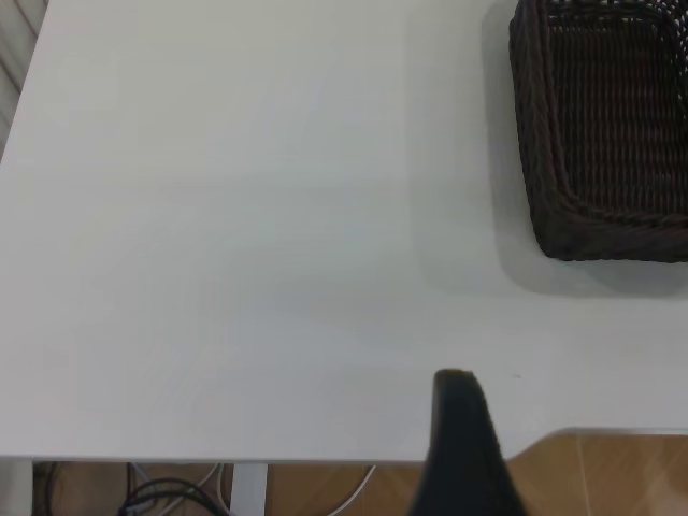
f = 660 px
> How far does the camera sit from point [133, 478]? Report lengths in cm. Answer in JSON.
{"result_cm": 135.8}
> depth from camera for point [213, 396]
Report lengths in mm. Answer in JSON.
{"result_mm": 469}
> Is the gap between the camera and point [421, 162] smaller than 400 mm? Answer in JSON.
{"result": false}
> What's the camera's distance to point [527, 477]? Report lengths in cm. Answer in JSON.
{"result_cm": 129.1}
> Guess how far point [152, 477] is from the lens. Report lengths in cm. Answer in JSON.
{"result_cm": 135.5}
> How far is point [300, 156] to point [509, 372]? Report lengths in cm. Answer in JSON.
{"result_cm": 24.3}
